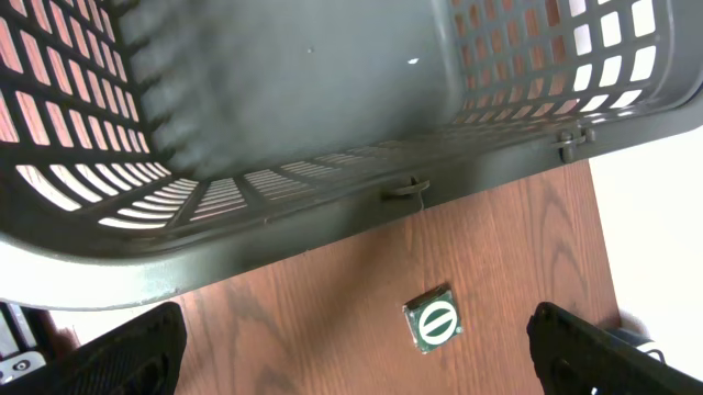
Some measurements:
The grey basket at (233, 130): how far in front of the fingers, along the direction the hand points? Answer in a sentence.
In the gripper's forward direction, the gap from the tips to the grey basket measures 29.1 cm.
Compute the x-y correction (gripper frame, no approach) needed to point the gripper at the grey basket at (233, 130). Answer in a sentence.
Move the gripper 12.4 cm to the left and 2.6 cm down.
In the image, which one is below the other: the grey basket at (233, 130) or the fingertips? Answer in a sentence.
The fingertips appear below the grey basket at (233, 130) in the image.
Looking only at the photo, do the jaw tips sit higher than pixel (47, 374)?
Yes.
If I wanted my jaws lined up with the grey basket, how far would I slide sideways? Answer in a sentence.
To be in line with the grey basket, the fingertips should slide 12.4 cm to the left.
